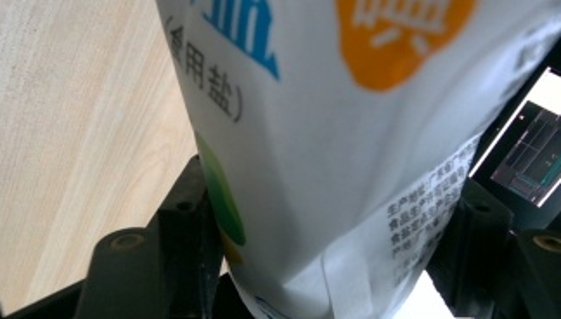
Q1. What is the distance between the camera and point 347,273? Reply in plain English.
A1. In this image, the depth of point 347,273 is roughly 7.3 centimeters.

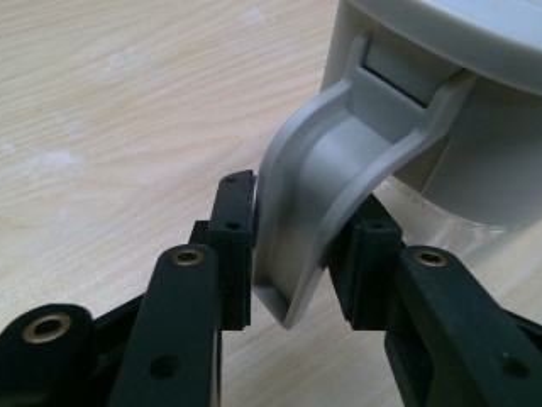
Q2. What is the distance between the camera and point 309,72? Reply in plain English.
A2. In this image, the depth of point 309,72 is roughly 22.7 centimeters.

